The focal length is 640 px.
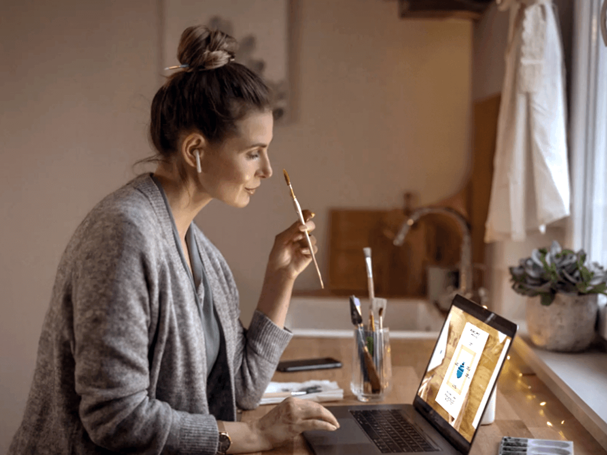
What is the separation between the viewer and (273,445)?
3.41 feet

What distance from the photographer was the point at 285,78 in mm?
2424

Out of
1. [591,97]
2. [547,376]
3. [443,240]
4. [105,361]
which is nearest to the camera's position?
[105,361]

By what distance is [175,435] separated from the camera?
0.98m

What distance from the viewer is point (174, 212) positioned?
114cm

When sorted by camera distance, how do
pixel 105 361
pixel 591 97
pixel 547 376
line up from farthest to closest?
pixel 591 97
pixel 547 376
pixel 105 361

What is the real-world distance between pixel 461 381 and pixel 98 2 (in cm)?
209

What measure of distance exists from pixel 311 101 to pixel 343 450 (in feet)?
5.48

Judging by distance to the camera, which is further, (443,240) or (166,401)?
(443,240)

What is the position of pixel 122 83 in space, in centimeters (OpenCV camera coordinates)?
(-70, -56, 250)

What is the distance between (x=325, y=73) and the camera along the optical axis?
8.03 ft

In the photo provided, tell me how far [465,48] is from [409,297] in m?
0.96

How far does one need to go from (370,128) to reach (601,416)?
158 centimetres

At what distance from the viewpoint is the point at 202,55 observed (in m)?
1.11

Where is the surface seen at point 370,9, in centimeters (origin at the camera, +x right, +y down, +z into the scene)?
(25, -82, 242)

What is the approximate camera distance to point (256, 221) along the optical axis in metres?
2.49

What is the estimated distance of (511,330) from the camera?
0.96 metres

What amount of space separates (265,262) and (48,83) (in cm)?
110

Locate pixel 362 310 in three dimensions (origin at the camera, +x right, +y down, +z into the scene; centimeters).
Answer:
(20, 29, 220)

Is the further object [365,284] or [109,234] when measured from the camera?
[365,284]

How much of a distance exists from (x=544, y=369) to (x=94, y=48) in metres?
2.00

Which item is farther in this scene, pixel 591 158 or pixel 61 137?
pixel 61 137

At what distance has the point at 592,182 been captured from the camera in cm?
163
